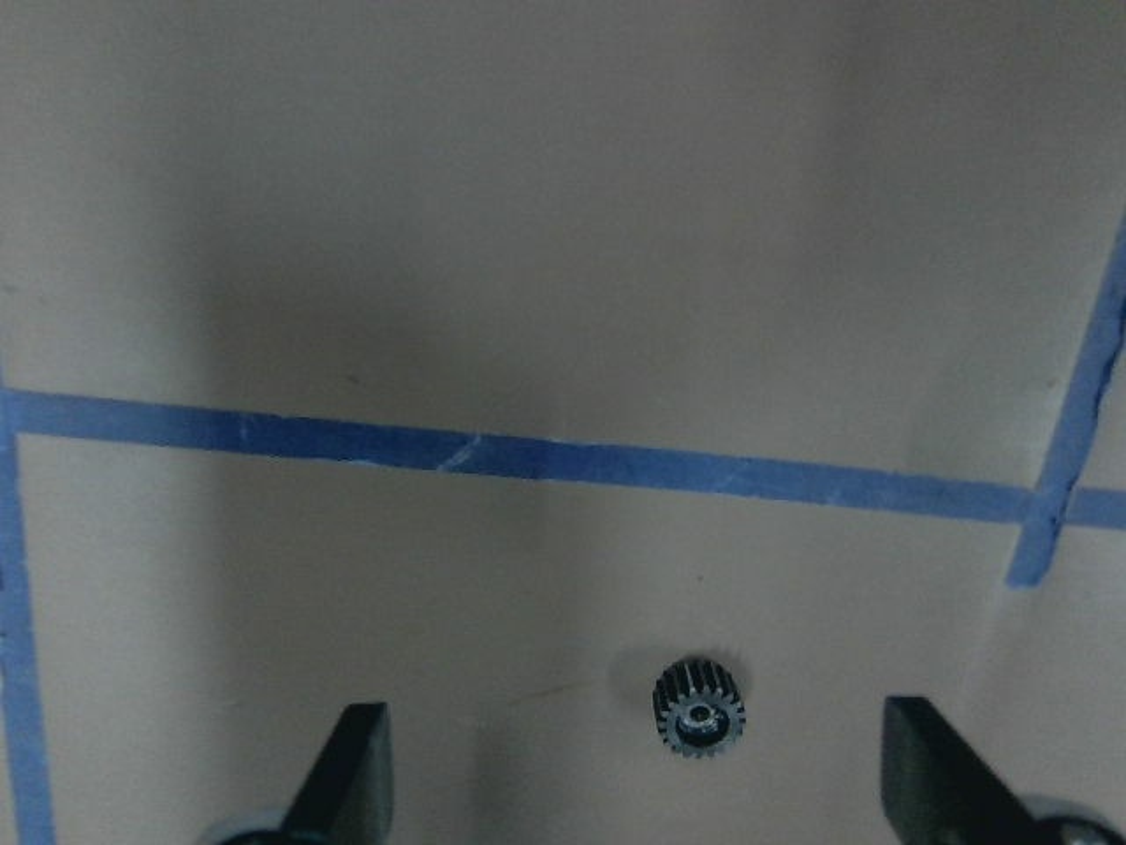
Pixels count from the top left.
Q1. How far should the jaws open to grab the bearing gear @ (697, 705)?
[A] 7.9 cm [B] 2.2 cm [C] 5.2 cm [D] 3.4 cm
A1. [B] 2.2 cm

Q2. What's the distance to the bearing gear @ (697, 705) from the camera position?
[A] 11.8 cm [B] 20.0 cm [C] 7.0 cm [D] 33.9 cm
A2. [B] 20.0 cm

